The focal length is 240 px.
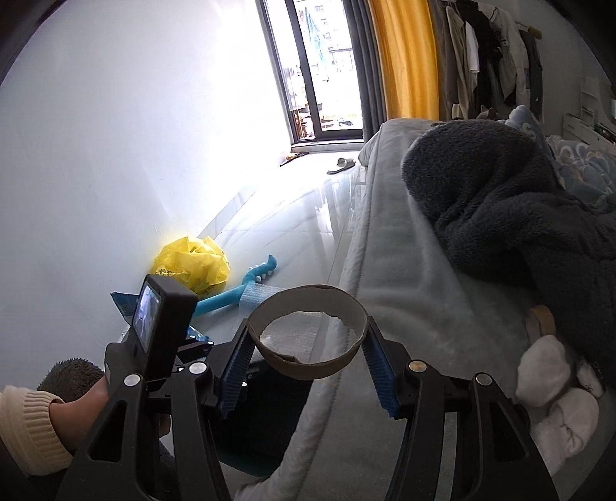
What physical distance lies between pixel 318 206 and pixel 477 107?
1.320 meters

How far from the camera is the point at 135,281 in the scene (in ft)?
2.614

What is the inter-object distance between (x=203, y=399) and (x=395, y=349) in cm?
7.3

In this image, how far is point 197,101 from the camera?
38.21 inches

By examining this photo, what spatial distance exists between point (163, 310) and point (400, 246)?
291 mm

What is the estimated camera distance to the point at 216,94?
3.565ft

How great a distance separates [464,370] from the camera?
164 millimetres

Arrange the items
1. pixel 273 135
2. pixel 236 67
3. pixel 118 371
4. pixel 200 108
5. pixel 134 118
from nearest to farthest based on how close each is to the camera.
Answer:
pixel 118 371, pixel 134 118, pixel 200 108, pixel 236 67, pixel 273 135

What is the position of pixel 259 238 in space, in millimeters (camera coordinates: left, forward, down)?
(243, 1171, -105)

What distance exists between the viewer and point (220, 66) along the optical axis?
3.417ft

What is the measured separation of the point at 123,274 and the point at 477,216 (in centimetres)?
107.2

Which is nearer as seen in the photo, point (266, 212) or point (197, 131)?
point (197, 131)

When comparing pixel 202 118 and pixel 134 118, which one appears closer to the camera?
pixel 134 118

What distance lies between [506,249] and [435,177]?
13.2cm

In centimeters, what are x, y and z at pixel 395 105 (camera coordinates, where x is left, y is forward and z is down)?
(-65.2, 138.9, -113.9)

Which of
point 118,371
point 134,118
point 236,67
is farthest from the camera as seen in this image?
point 236,67

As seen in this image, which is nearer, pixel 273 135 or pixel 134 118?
pixel 134 118

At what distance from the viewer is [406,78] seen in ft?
3.885

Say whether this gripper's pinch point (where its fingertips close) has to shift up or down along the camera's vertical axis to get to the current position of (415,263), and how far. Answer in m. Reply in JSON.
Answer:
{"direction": "up", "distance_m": 0.032}

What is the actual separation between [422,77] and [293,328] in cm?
182.5

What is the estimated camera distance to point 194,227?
43.93 inches

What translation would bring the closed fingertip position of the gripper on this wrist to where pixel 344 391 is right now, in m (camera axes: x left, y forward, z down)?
(-0.033, 0.061, 0.084)

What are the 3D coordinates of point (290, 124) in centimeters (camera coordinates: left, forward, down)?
(16.3, 201.6, -130.5)

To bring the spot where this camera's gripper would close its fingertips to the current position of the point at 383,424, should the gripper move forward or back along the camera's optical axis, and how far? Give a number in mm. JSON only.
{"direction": "forward", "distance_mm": 23}

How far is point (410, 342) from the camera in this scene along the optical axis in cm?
20.1

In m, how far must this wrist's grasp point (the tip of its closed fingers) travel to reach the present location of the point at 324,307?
0.014

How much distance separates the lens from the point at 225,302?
84.3cm
